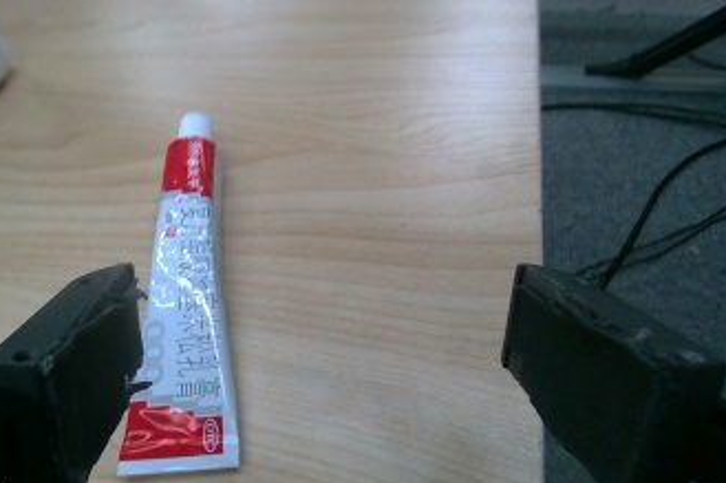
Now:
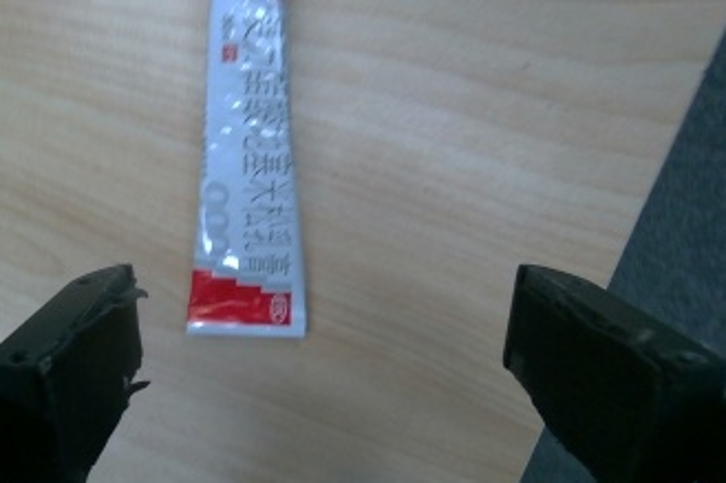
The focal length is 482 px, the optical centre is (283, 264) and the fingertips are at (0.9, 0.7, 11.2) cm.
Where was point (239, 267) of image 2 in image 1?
[172, 394]
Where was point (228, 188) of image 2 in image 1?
[164, 324]
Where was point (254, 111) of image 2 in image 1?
[187, 265]
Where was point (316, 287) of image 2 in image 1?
[249, 416]
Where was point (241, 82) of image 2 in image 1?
[177, 247]
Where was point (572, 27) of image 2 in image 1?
[429, 199]
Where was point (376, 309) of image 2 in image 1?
[312, 433]
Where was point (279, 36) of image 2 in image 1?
[206, 218]
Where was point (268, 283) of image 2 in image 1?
[199, 407]
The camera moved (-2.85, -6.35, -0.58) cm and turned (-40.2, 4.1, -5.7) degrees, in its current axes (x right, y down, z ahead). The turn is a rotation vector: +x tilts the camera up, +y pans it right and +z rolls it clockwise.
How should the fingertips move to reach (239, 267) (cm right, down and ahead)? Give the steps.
Match in image 1: (172, 394)
Lens distortion: small
Corrected for the turn = (172, 394) rotated by (40.2, -4.1, 5.7) degrees = (129, 22)
Disparity in y = 22 − 267 = -245 px
Pixels from centre = 22 − 264 = -242 px
Depth = (focal length × move down − pixels from centre × move ahead) / disparity = (482 × (-6.35) − (-242) × (-0.58)) / (-245) = (-3060.7 − 140.36) / (-245) = -3201.06 / (-245) = 13.1 cm
Right of the camera = (x − centre x) × depth / focal length = (239 − 283) × 13.1 / 482 = -1.2 cm
Down from the camera = (y − centre y) × depth / focal length = (267 − 264) × 13.1 / 482 = 0.1 cm
From the fingertips = (right, down, depth) − fingertips = (-1.2, 0.1, 13.1) − (0.9, 0.7, 11.2) = (-2.1, -0.6, 1.9) cm
Would closing now pinch that exact spot? no
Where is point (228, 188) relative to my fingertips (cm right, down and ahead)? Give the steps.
Match in image 1: (164, 324)
Lens distortion: small
Corrected for the turn = (164, 324) rotated by (40.2, -4.1, 5.7) degrees = (111, -72)
Disparity in y = -72 − 188 = -260 px
Pixels from centre = -72 − 264 = -336 px
Depth = (focal length × move down − pixels from centre × move ahead) / disparity = (482 × (-6.35) − (-336) × (-0.58)) / (-260) = (-3060.7 − 194.88) / (-260) = -3255.58 / (-260) = 12.5 cm
Right of the camera = (x − centre x) × depth / focal length = (228 − 283) × 12.5 / 482 = -1.4 cm
Down from the camera = (y − centre y) × depth / focal length = (188 − 264) × 12.5 / 482 = -2.0 cm
From the fingertips = (right, down, depth) − fingertips = (-1.4, -2.0, 12.5) − (0.9, 0.7, 11.2) = (-2.3, -2.7, 1.3) cm
Would closing now pinch that exact spot? no
